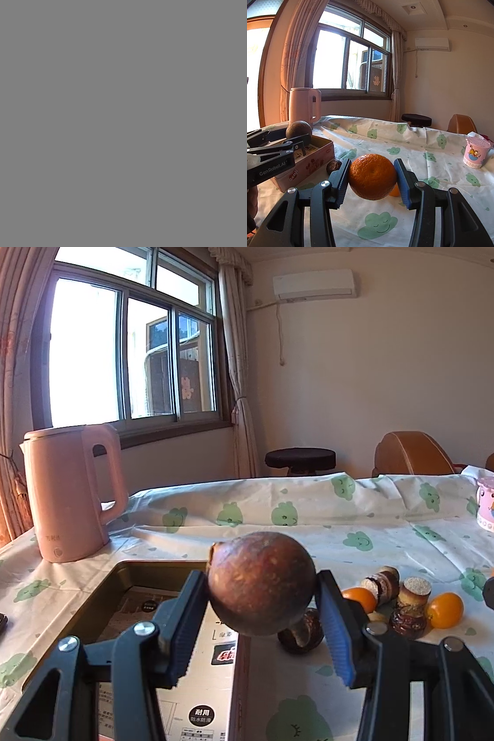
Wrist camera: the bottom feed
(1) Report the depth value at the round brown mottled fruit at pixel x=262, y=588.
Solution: Maybe 0.097 meters.
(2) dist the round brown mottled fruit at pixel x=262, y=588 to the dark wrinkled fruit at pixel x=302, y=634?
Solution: Best guess: 0.047 meters.
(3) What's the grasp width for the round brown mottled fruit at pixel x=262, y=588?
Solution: It's about 0.045 meters across.
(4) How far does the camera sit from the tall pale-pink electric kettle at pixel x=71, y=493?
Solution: Somewhere near 0.346 meters.
